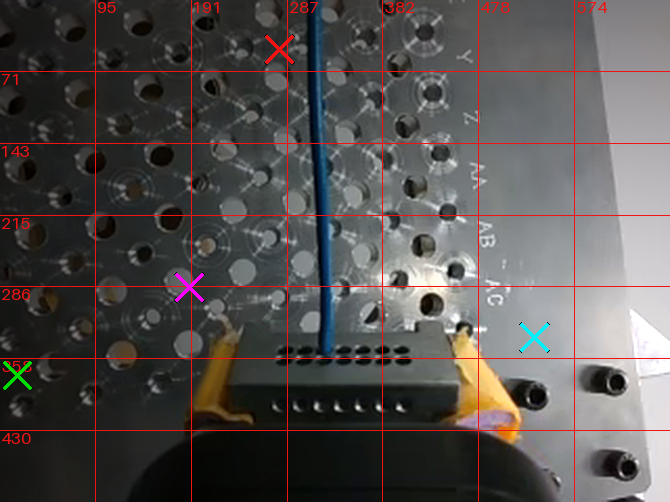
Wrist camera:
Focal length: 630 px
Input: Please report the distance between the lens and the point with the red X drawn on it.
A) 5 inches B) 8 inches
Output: B
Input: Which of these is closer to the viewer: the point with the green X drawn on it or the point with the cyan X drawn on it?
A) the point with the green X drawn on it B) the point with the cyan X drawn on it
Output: A
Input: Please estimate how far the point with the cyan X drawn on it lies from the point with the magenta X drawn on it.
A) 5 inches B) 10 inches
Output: A
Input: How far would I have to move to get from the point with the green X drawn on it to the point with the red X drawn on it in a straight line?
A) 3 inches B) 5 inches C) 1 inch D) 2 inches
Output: B
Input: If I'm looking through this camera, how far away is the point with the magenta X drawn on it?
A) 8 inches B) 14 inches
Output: A
